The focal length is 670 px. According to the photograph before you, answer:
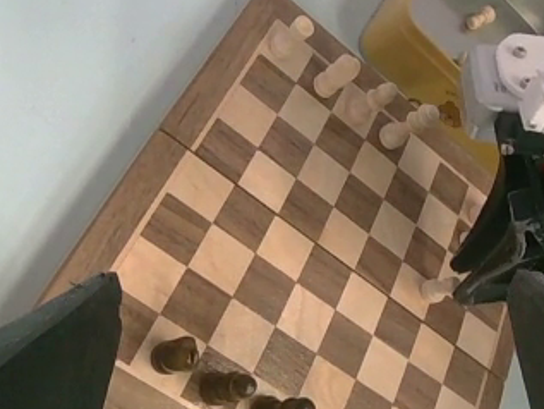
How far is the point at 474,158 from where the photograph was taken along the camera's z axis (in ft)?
1.64

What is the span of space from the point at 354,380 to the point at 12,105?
0.806ft

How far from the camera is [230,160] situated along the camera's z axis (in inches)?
15.56

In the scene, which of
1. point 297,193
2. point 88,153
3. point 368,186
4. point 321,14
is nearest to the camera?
point 88,153

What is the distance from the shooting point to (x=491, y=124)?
0.28 metres

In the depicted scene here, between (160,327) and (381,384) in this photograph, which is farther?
(381,384)

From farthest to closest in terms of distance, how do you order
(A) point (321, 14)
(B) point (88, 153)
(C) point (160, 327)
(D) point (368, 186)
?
(A) point (321, 14)
(D) point (368, 186)
(B) point (88, 153)
(C) point (160, 327)

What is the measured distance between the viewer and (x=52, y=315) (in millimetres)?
120

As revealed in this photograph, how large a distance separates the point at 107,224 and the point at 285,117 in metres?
0.14

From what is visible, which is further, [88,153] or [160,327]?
[88,153]

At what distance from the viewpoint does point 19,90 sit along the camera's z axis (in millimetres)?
374

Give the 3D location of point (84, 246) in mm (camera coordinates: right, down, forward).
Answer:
(-93, 21, 342)

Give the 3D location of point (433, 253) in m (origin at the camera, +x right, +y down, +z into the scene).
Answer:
(0.110, 0.033, 0.452)

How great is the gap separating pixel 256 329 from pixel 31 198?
0.14m

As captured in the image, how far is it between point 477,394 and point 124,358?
0.24m

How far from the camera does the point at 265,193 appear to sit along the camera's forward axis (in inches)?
15.77

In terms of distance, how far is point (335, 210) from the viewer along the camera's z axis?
42.2cm

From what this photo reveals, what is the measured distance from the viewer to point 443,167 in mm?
480

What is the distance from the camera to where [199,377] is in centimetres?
35.2

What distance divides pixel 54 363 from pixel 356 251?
0.32 meters

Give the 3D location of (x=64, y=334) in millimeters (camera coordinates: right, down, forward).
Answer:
(-36, 23, 120)

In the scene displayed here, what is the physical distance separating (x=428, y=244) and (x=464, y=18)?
0.769 feet

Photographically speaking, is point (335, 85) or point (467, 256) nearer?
point (467, 256)
